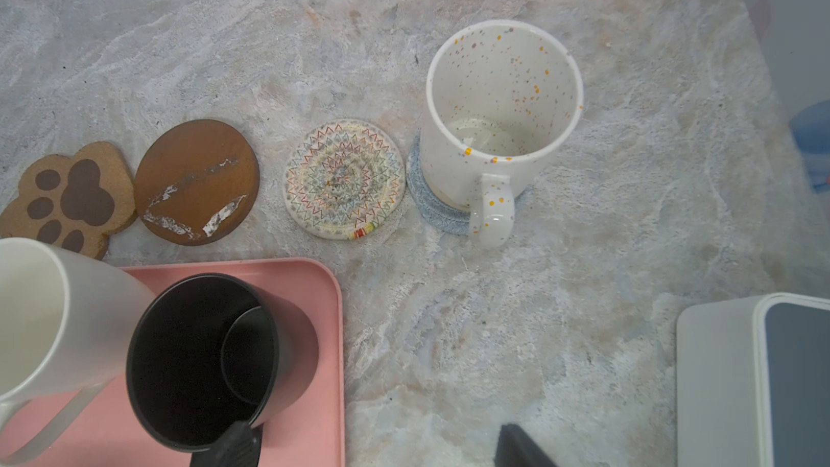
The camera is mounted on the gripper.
Taking x to grow rightward, would the offset dx = x_centre - x_object for the paw coaster located at (71, 207) be positive or negative?
Answer: positive
Dragging the paw coaster located at (71, 207) to the right in the image: away from the centre or toward the centre?
Answer: toward the centre
